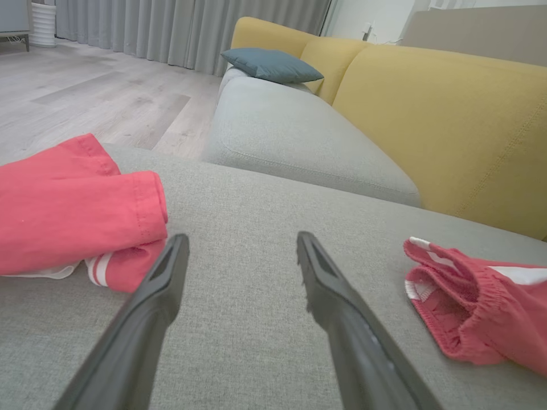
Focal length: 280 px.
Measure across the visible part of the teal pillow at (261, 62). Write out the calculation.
True span ≈ 64.7 cm
Edge pixels: (222, 53), (322, 77)
Span in pixels = √((322 - 222)² + (77 - 53)²) = 103 px
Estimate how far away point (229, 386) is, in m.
0.178
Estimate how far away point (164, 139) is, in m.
1.438
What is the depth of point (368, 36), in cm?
196.8
